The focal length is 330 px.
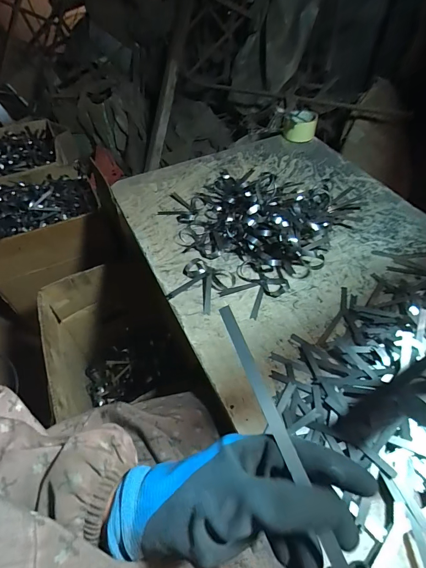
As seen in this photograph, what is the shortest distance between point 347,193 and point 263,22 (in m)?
1.20

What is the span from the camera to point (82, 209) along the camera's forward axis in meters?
1.03

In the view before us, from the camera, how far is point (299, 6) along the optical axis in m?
1.46

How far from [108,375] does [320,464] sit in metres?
0.85

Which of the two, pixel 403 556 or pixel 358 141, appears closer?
pixel 403 556

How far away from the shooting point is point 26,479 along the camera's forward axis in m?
0.24

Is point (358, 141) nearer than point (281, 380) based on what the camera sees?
No

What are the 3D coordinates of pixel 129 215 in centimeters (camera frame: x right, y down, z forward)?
(-16.9, -13.8, 66.5)

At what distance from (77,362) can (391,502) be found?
0.84 metres

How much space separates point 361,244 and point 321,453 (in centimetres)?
48.3

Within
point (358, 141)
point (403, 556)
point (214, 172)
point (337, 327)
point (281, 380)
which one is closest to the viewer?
point (403, 556)

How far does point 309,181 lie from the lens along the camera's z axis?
74.1 centimetres

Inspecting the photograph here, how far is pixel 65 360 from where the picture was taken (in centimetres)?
88.5

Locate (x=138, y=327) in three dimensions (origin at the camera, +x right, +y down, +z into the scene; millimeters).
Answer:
(-235, 137, 1052)

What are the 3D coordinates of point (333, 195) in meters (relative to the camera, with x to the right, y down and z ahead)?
(0.253, -0.187, 0.697)

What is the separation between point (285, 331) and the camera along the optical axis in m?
0.51

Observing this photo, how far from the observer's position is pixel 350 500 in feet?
1.20

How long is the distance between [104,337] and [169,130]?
3.645 feet

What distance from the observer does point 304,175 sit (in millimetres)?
759

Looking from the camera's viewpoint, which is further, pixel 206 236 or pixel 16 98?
pixel 16 98

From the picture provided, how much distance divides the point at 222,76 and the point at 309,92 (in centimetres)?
54.9

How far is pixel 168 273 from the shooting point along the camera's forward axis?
57.3cm

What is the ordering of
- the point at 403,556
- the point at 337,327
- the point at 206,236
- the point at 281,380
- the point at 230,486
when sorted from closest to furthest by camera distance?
the point at 230,486 → the point at 403,556 → the point at 281,380 → the point at 337,327 → the point at 206,236
